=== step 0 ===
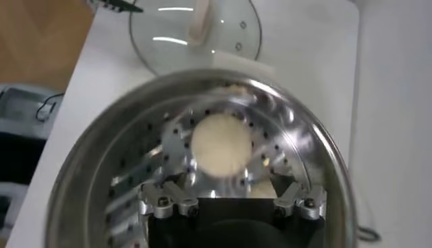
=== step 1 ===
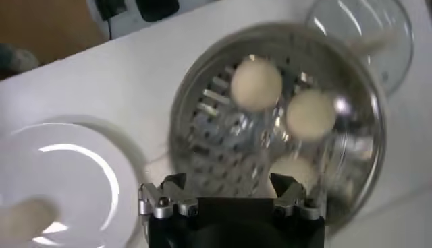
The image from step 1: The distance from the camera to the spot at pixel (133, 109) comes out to 476 mm.
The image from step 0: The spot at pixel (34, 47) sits 1150 mm from the camera.
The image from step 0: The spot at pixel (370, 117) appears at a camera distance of 457 mm.
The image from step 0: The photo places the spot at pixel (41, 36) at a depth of 1167 mm.
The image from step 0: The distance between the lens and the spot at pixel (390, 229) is 409 mm.
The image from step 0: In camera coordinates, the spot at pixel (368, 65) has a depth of 497 mm.
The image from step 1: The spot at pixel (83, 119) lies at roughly 463 mm from the camera.
